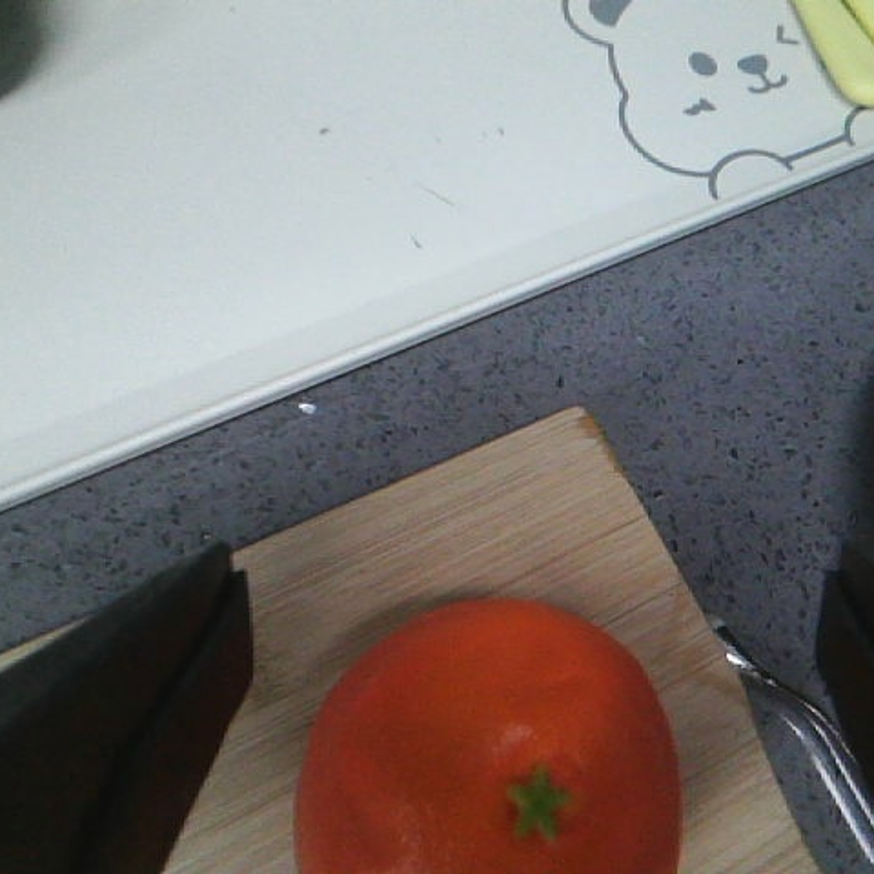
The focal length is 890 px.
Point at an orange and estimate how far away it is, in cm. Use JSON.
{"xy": [492, 741], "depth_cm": 14.4}
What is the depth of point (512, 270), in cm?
26.1
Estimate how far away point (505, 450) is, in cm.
22.5
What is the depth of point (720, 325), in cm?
26.9
